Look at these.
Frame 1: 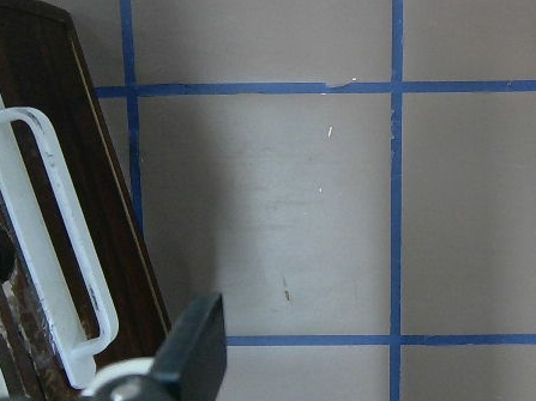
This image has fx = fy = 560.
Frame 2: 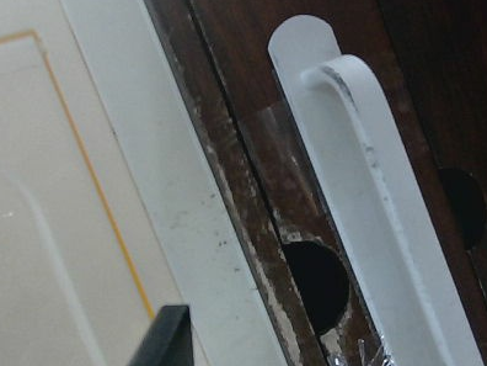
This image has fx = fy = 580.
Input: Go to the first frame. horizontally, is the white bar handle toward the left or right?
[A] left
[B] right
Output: A
